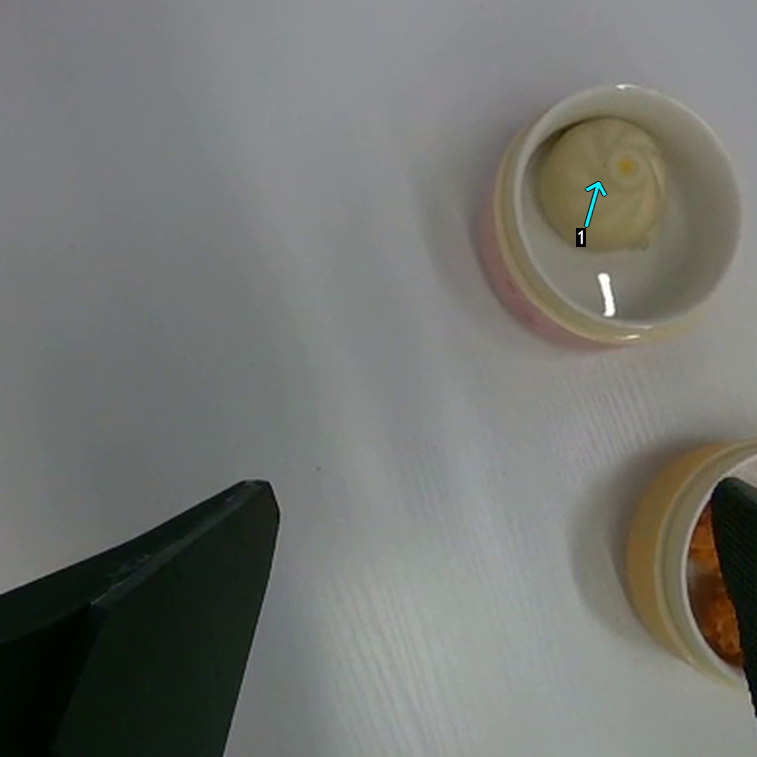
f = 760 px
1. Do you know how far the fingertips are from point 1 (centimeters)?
21.9 centimetres
